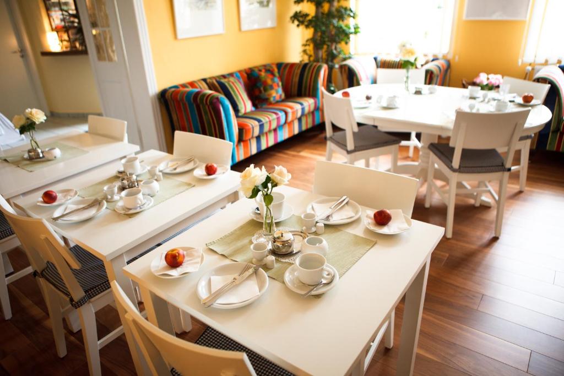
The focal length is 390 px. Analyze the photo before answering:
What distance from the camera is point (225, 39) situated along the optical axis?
4344 mm

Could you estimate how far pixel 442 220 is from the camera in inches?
112

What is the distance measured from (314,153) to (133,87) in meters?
1.96

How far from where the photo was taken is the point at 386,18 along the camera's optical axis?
496 centimetres

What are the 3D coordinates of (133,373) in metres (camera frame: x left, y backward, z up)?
(0.67, -1.78, -0.84)

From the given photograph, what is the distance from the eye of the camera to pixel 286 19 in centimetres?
512

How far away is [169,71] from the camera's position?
153 inches

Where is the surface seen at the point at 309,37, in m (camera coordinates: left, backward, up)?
(-0.38, -5.51, 2.10)

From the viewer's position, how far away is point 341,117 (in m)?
2.90

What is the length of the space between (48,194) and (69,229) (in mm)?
294

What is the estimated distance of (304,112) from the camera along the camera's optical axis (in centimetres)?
440

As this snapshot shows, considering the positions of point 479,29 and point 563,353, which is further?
point 479,29

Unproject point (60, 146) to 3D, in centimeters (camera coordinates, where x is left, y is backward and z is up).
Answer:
(137, -243, 26)

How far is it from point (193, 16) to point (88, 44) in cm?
118

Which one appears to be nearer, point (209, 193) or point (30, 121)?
point (209, 193)

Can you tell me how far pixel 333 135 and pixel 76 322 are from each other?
2219 millimetres

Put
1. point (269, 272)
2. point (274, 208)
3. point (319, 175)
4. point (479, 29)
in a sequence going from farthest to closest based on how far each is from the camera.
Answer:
point (479, 29)
point (319, 175)
point (274, 208)
point (269, 272)

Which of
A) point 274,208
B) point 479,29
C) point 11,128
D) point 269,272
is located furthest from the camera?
point 479,29

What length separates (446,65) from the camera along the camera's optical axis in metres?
4.52

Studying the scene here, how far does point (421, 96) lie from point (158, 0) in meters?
2.52

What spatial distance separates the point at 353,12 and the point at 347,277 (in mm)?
4305

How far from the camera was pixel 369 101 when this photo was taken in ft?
10.1

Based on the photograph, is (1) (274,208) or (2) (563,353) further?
(2) (563,353)
